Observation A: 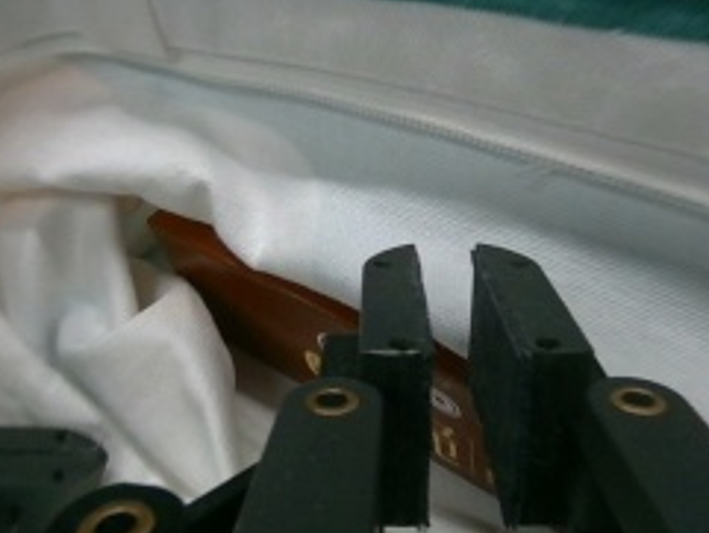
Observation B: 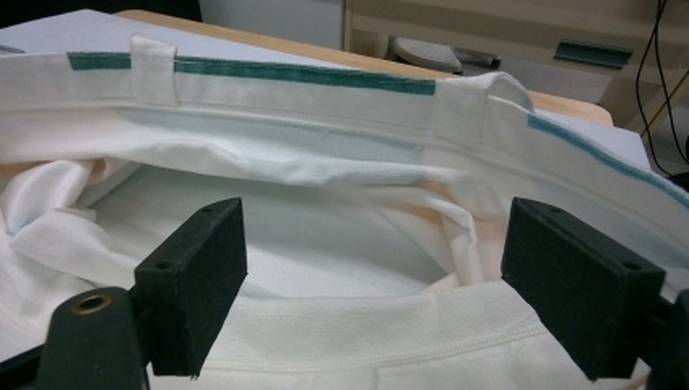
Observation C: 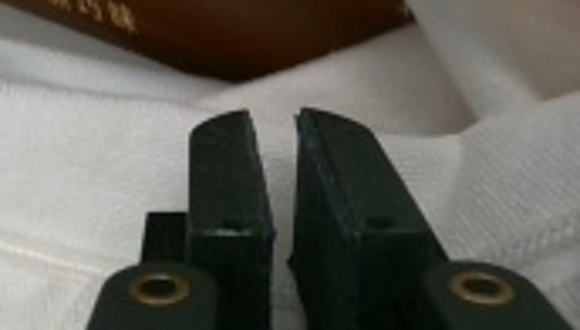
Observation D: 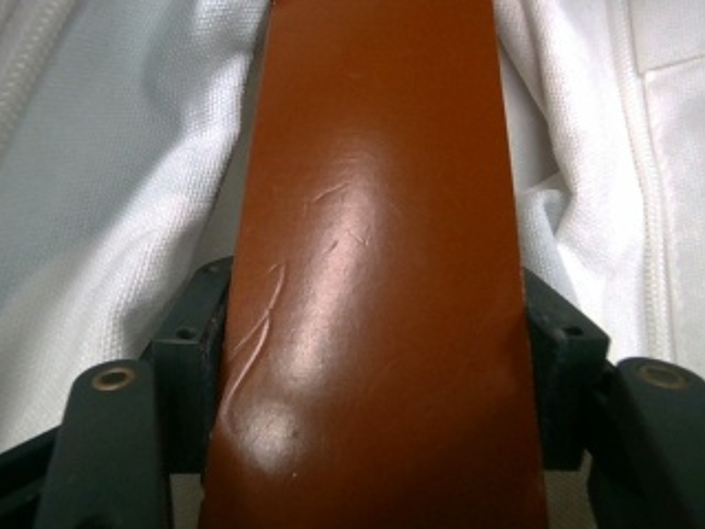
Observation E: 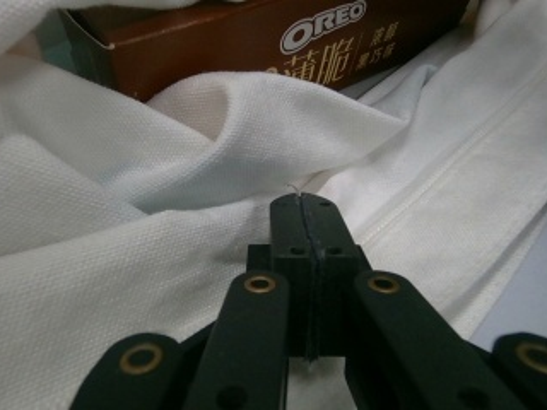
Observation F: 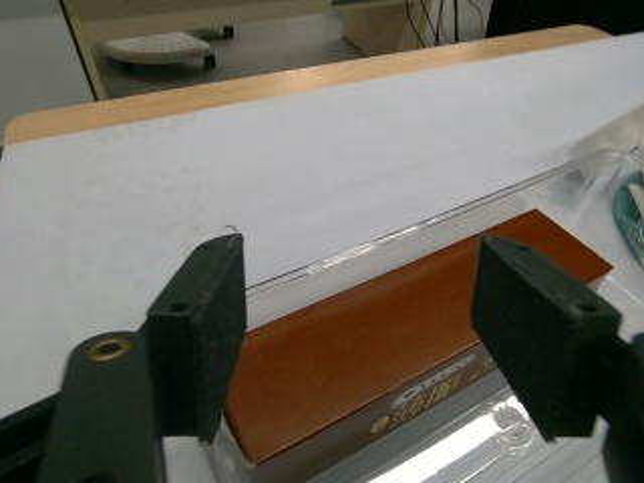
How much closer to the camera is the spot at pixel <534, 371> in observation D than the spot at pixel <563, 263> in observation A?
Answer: 4.7 cm.
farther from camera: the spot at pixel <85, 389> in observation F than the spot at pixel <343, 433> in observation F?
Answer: No.
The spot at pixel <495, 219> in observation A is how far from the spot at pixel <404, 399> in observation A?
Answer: 6.5 cm.
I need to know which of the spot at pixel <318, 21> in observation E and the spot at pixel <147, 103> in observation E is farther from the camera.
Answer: The spot at pixel <318, 21> in observation E.
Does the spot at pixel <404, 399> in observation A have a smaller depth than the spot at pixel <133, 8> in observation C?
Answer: Yes.
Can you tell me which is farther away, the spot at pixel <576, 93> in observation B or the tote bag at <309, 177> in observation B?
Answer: The spot at pixel <576, 93> in observation B.
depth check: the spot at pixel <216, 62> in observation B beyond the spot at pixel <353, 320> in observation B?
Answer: Yes.
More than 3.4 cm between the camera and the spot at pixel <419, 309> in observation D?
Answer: Yes.
